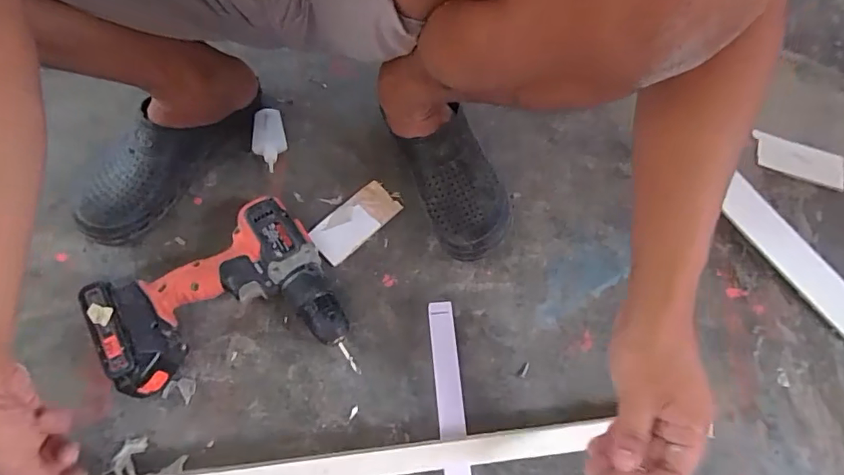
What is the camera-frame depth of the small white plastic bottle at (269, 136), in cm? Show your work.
Edge pixels: (276, 109), (271, 172)
Actual span parallel to the image plane: about 8.4 cm
Apparent span = sqrt((276 - 271)^2 + (172 - 109)^2) = 63 px
Focal length: about 480 px
Depth = focal length * actual span / apparent span = 480 * 8.4 / 63 = 64.0 cm
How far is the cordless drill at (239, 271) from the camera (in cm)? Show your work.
Edge pixels: (99, 356), (322, 260)
Actual span parallel to the image plane: about 25.7 cm
Apparent span = sqrt((322 - 99)^2 + (356 - 260)^2) = 243 px
Depth = focal length * actual span / apparent span = 480 * 25.7 / 243 = 50.8 cm
